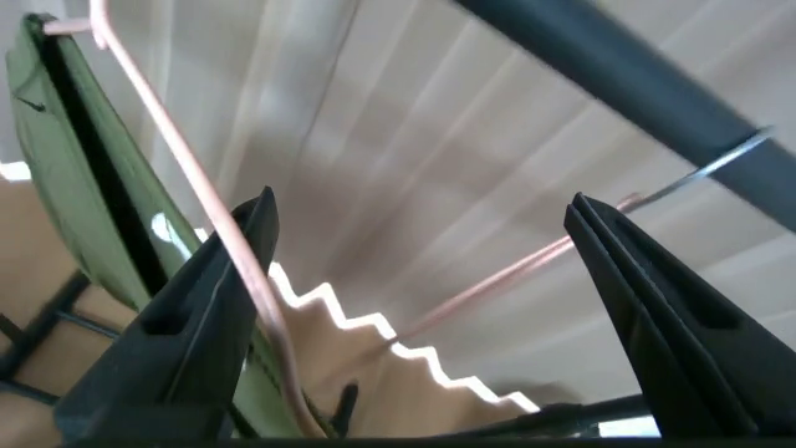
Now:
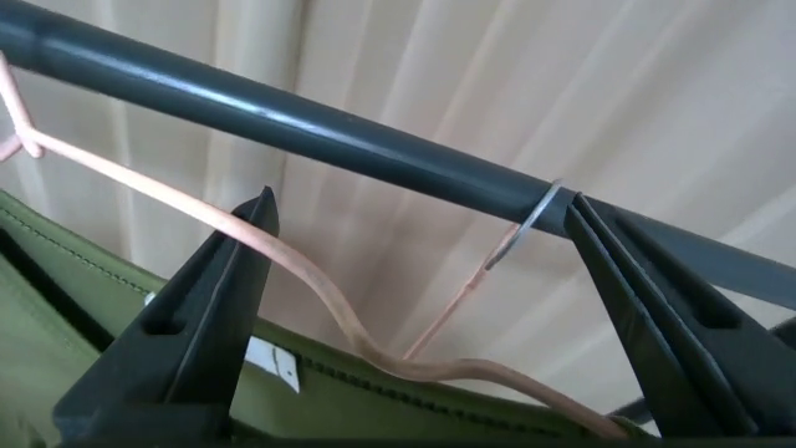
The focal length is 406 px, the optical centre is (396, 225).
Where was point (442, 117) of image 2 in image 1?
[513, 63]
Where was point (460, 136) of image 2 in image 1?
[525, 88]
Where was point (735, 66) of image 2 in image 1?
out of view
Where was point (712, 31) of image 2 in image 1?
out of view
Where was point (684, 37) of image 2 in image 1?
out of view
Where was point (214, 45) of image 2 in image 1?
out of view
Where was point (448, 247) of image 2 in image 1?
[474, 203]
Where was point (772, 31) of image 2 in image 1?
out of view
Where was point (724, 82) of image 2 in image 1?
out of view
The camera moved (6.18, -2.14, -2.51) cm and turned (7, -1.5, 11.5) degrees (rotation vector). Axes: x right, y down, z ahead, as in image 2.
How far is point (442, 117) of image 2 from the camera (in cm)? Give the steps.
In image 1: (513, 63)
Lens distortion: small
Corrected for the turn = (513, 63) rotated by (-7, 1.5, -11.5) degrees = (491, 97)
Disparity in x = 491 - 442 = 49 px
Pixels from centre = 491 - 396 = 95 px
Depth = (focal length · move right - pixels from centre · move ahead) / disparity = (406 · 6.18 - 95 · (-2.51)) / 49 = (2509.08 - (-238.45)) / 49 = 2747.53 / 49 = 56.1 cm
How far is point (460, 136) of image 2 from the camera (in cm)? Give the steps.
In image 1: (525, 88)
Lens distortion: small
Corrected for the turn = (525, 88) rotated by (-7, 1.5, -11.5) degrees = (508, 117)
Disparity in x = 508 - 460 = 48 px
Pixels from centre = 508 - 396 = 112 px
Depth = (focal length · move right - pixels from centre · move ahead) / disparity = (406 · 6.18 - 112 · (-2.51)) / 48 = (2509.08 - (-281.12)) / 48 = 2790.2 / 48 = 58.1 cm
